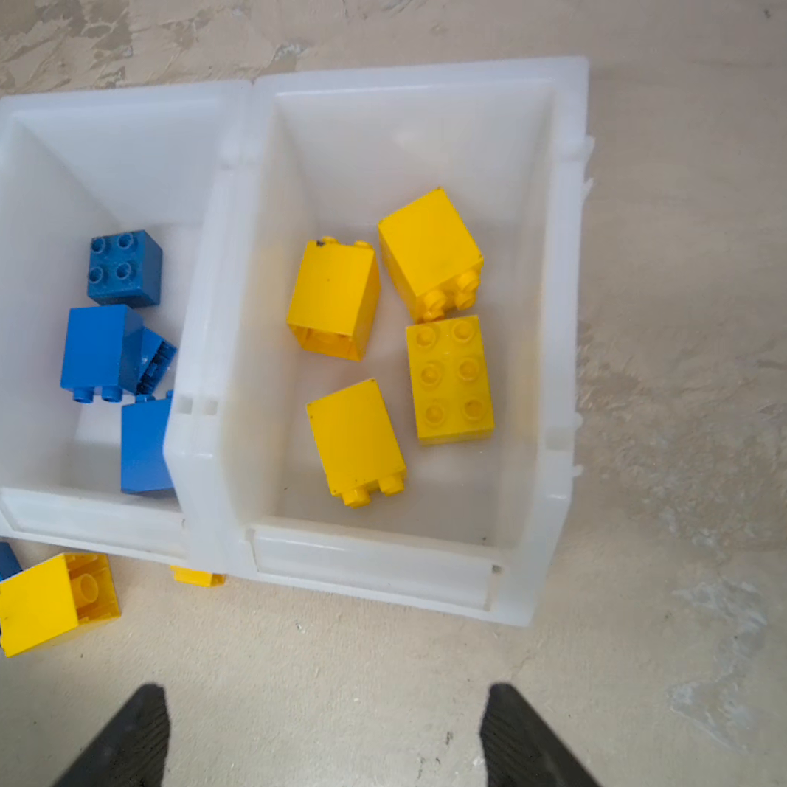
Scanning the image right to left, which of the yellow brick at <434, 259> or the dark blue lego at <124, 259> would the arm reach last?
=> the dark blue lego
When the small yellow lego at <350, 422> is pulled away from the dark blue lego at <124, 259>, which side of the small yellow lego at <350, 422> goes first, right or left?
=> right
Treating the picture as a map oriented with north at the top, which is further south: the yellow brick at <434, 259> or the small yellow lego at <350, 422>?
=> the small yellow lego
